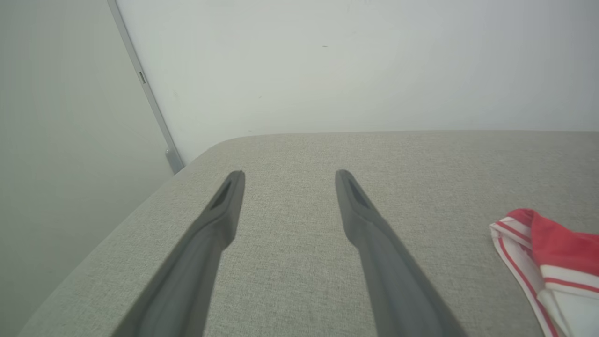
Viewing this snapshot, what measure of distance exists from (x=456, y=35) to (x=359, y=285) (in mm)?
596

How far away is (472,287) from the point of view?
7.39 inches

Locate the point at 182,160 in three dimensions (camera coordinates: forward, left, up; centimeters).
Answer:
(96.8, 50.6, 0.1)

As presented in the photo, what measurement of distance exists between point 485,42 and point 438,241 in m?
0.537

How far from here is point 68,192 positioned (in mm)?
571

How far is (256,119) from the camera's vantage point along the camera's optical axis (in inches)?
30.19

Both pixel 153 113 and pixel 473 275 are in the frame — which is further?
pixel 153 113

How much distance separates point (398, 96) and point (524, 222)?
1.607 ft

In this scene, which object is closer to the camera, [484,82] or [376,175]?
[376,175]

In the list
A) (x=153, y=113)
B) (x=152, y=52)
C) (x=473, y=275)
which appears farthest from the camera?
(x=153, y=113)

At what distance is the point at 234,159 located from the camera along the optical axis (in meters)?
0.457

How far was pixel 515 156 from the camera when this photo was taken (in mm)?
327

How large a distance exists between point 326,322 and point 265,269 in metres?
0.076

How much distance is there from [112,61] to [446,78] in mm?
940

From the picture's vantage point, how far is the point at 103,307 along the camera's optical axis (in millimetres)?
225

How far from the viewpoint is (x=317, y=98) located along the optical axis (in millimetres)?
675

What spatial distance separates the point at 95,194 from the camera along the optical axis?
64.1cm

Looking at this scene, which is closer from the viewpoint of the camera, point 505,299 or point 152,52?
point 505,299

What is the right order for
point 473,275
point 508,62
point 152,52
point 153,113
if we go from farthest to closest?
1. point 153,113
2. point 152,52
3. point 508,62
4. point 473,275

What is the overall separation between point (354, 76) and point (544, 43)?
428mm

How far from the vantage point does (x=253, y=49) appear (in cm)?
64.7

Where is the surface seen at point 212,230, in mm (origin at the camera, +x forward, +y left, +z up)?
(76, 30, -23)

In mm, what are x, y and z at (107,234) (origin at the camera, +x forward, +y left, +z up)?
(678, 595, -226)
